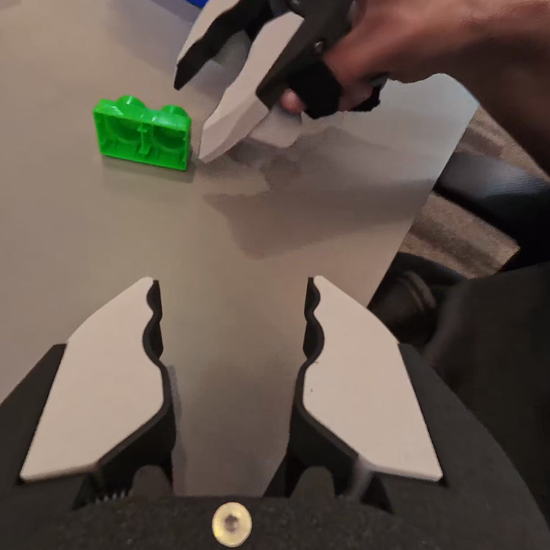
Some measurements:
<question>how far is it pixel (40, 389) to the green two-stud mega block at (142, 136)
A) 101 mm
B) 26 mm
C) 199 mm
D) 52 mm</question>
<answer>C</answer>
<question>what depth is pixel (356, 127) at
A) 583 mm
B) 190 mm
C) 333 mm</question>
<answer>C</answer>
<question>Which object has the greater depth, the green two-stud mega block at (142, 136) or pixel (40, 389)?
A) the green two-stud mega block at (142, 136)
B) pixel (40, 389)</question>
<answer>A</answer>
<question>delta depth pixel (75, 198) vs pixel (218, 470)?
A) 60 mm
B) 35 mm
C) 169 mm
D) 100 mm</question>
<answer>A</answer>
